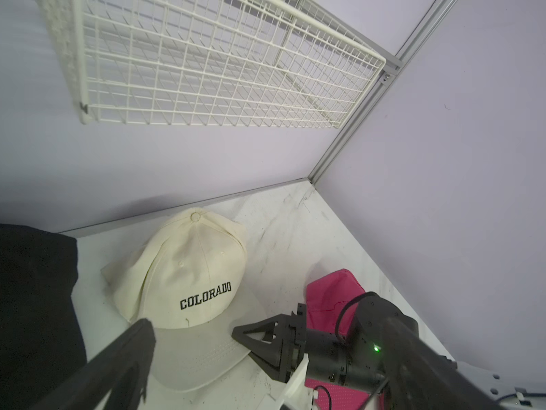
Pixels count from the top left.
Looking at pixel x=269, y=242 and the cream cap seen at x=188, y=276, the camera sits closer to the cream cap seen at x=188, y=276.
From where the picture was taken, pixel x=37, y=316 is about 9.1 inches away.
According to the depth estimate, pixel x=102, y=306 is 13.0 inches from the camera.
